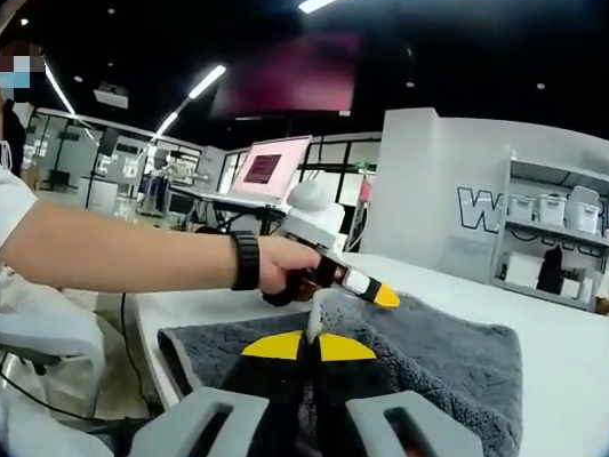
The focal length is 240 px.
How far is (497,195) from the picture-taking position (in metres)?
2.04

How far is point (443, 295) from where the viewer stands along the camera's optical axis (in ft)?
1.77

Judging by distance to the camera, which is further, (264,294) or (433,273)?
(433,273)

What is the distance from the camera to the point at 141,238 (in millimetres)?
183

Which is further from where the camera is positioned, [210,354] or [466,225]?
[466,225]

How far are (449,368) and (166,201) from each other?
5.79m

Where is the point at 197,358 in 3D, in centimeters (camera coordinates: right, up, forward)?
(-7.0, -8.5, 12.9)

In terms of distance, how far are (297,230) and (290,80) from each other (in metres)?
0.66

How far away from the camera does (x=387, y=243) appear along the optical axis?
2.78 metres

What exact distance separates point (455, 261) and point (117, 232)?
2.85m

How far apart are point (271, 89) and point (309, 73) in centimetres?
14.7

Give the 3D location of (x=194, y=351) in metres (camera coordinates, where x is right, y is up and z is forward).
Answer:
(-0.074, -0.084, 0.136)

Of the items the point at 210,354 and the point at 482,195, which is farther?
the point at 482,195

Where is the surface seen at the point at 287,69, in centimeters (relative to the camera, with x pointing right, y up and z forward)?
(-6.0, 55.7, 70.8)

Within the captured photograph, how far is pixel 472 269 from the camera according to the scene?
2.15 meters

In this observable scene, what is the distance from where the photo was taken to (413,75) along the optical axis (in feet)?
7.27

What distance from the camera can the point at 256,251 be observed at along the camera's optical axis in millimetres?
230

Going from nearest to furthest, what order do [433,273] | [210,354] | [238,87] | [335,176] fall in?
[210,354] → [238,87] → [433,273] → [335,176]

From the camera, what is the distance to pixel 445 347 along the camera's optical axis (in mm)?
201

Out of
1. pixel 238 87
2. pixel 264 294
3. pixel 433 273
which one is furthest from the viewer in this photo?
pixel 433 273

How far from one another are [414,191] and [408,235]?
1.748 feet

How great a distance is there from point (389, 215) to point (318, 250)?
273.4 centimetres

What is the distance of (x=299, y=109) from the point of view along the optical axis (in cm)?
67.4
